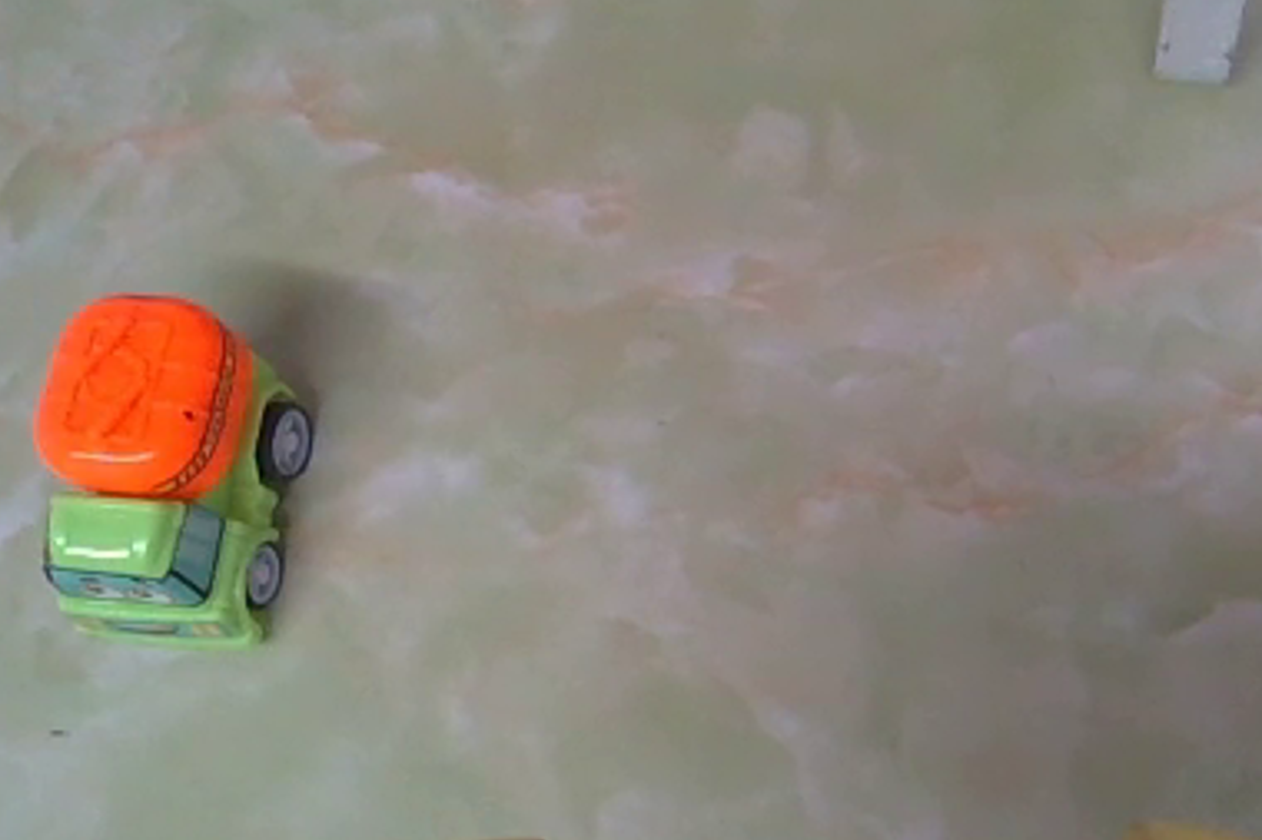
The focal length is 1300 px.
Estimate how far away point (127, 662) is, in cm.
20.8
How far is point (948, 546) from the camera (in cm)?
19.5
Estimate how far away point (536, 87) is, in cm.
23.5
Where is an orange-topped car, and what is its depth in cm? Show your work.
Position in the image: (180, 436)
Edge pixels: (140, 636), (195, 305)
Span in the image = √((195 - 140)² + (636 - 305)²) = 336 px
Actual span ≈ 5.2 cm
Distance = focal length · actual span / span in the image = 1300 · 5.2 / 336 = 20.1 cm
